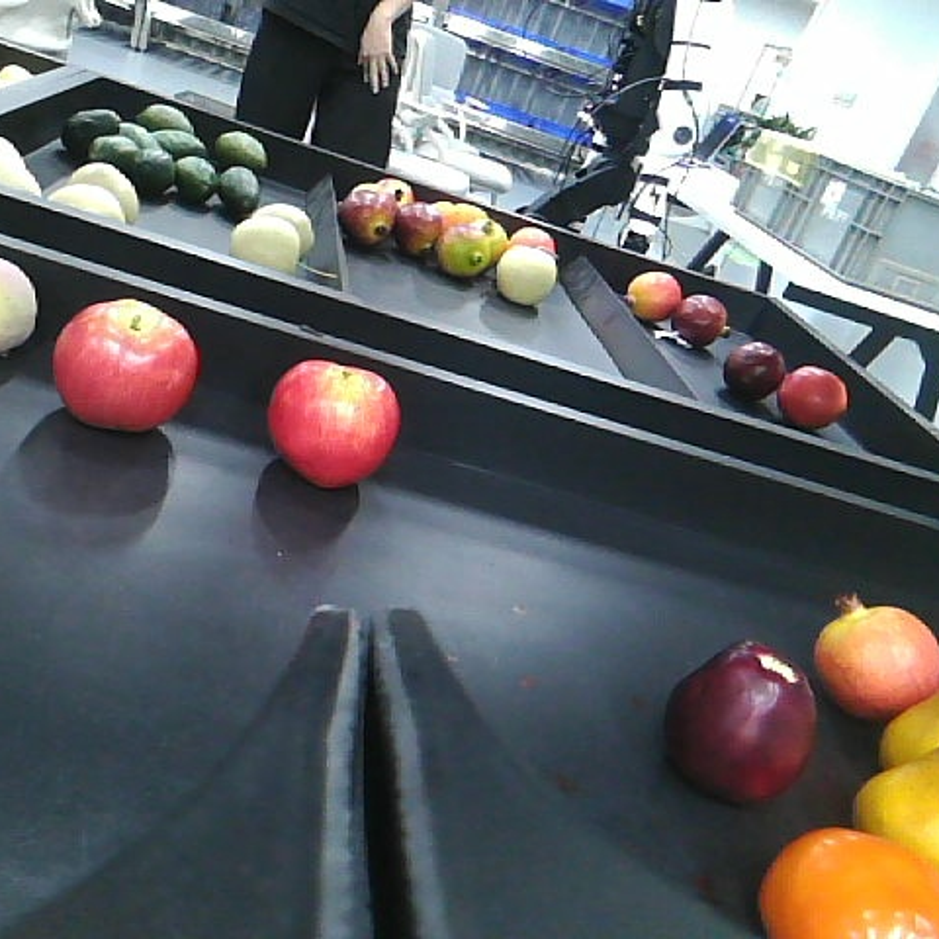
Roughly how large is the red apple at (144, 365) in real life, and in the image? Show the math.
True span: about 9.9 cm
Edges: (53, 365), (198, 365)
Span in the image = 198 - 53 = 145 px
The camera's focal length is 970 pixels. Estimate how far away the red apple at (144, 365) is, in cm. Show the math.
Depth = focal length * true span / span in the image = 970 * 9.9 / 145 = 66.2 cm
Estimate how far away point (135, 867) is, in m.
0.07
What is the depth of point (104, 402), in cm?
66.6
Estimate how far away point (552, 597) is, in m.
0.69
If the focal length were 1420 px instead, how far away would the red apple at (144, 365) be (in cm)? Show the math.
Depth = focal length * true span / span in the image = 1420 * 9.9 / 145 = 97.0 cm
